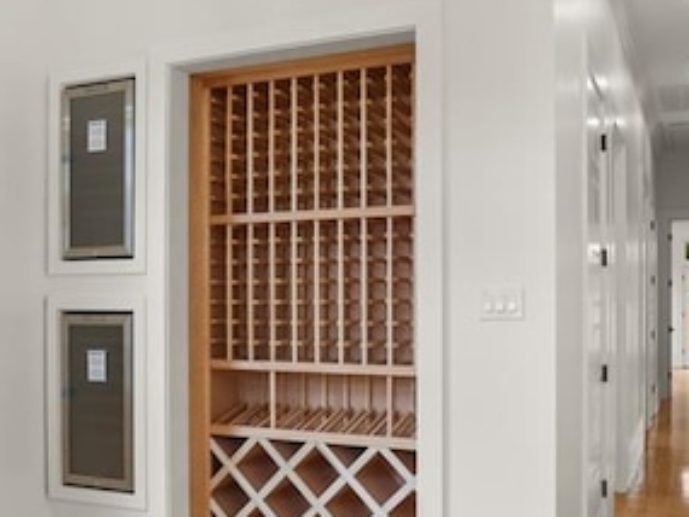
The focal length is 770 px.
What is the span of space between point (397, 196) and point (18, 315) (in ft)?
5.61

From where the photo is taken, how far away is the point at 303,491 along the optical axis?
10.5 ft

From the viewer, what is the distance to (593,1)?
3.59 m

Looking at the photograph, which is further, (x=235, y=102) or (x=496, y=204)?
(x=235, y=102)

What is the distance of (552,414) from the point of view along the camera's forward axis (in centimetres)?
252

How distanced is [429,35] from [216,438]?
1.93m

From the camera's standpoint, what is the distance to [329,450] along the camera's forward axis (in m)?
3.17

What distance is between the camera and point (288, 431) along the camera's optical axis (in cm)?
327

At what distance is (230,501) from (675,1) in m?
3.81

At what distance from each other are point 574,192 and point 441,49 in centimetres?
74

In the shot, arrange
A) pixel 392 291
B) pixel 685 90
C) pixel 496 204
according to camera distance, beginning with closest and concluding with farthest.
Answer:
pixel 496 204 < pixel 392 291 < pixel 685 90

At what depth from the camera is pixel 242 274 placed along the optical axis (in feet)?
11.5

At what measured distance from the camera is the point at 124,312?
10.9 feet

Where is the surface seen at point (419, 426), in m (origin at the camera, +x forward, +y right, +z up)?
(2.72, 0.27, -0.60)

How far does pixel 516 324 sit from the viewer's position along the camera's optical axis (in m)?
2.60

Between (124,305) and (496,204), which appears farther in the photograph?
(124,305)

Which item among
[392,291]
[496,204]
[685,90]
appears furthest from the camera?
[685,90]

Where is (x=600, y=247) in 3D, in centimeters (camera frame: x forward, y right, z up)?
(377, 127, 5)

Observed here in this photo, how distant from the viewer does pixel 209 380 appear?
3.43 meters

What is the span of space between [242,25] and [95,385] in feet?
5.38

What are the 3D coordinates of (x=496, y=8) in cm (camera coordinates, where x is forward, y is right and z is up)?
(269, 53, 85)

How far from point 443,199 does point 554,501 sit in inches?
43.3

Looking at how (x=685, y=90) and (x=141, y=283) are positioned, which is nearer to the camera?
(x=141, y=283)
